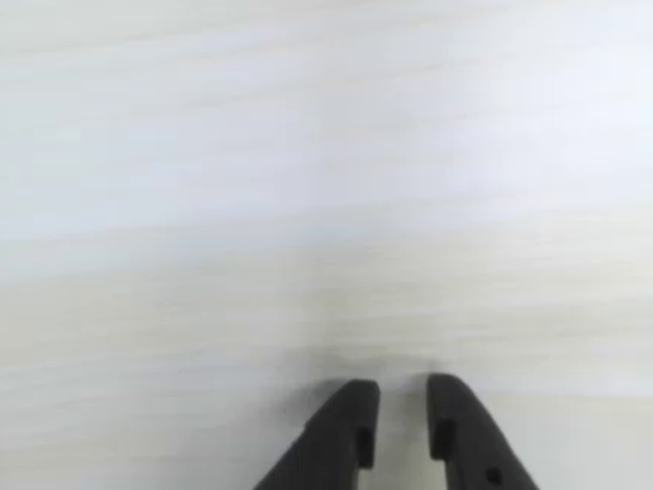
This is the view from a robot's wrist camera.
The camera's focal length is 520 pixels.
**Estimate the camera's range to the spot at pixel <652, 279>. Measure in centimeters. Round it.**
12 cm

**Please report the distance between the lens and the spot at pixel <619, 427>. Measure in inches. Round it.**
5 in

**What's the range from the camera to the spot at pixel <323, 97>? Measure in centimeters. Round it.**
13 cm

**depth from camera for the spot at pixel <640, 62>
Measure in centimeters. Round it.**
12 cm

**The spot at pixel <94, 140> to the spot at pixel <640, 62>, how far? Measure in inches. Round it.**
5 in

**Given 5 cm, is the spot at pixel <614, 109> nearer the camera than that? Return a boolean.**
false

